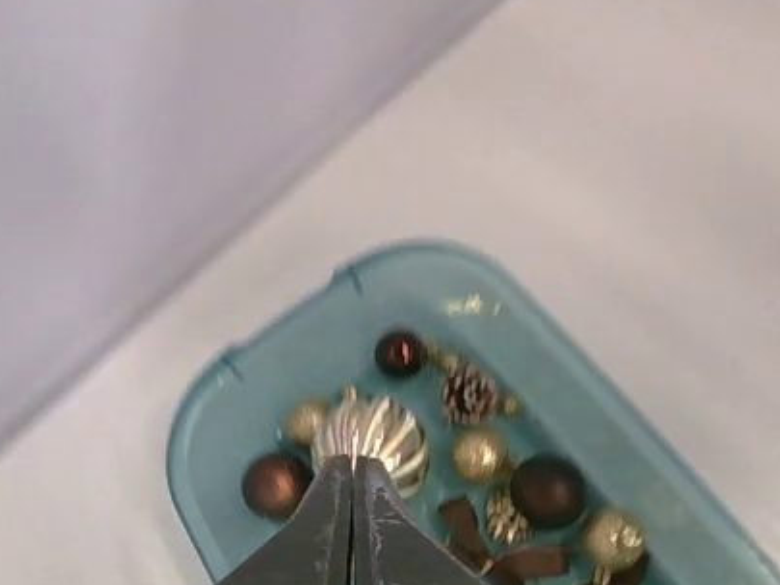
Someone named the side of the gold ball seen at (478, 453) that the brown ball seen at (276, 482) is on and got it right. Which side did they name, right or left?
left
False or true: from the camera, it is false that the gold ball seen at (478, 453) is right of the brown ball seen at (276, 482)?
false
